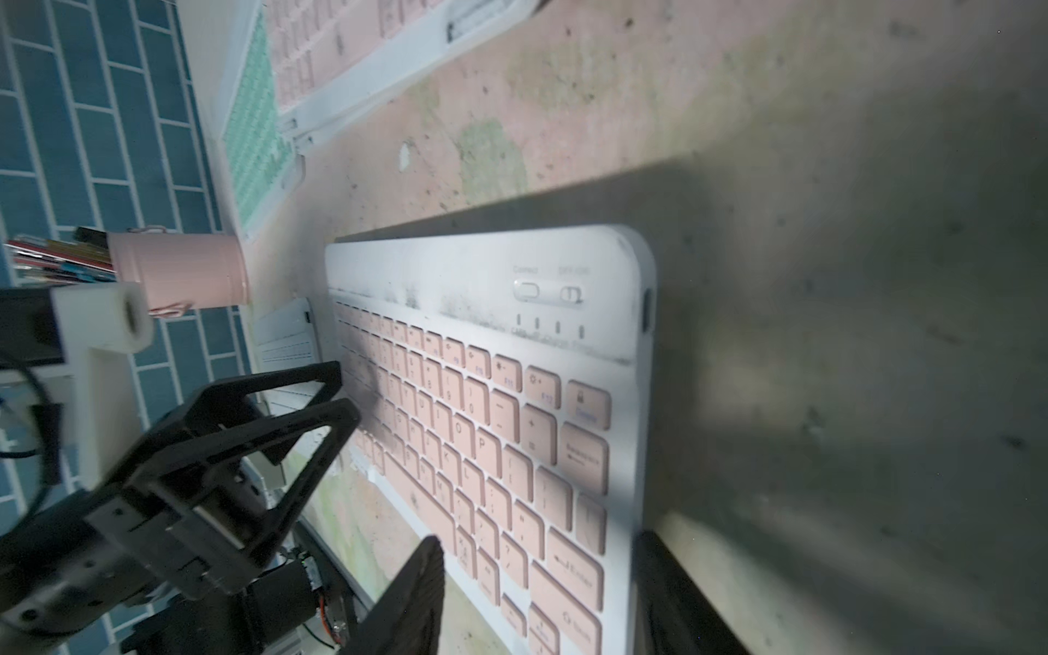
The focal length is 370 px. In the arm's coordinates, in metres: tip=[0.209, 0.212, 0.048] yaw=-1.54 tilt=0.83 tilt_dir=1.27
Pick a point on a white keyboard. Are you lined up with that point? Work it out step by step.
White keyboard: at (496, 331)
Where the gripper would land if it went straight down: (574, 517)
Error right in the image ≈ -0.035 m
Error up in the image ≈ 0.046 m
Image right, in the arm's axes = (cos(yaw), sin(yaw)) = (cos(-1.54), sin(-1.54)) = (0.031, -1.000)
Image up, in the arm's axes = (-sin(yaw), cos(yaw)) = (1.000, 0.031)
Move = error right × image right + error up × image up = -0.035 × (0.031, -1.000) + 0.046 × (1.000, 0.031) = (0.045, 0.036) m
New position = tip + move = (0.209, 0.212) + (0.045, 0.036) = (0.254, 0.248) m
Length of the move = √(0.045² + 0.036²) = 0.058 m
Lined up (within 0.02 m)? 0.058 ≥ 0.02, so no
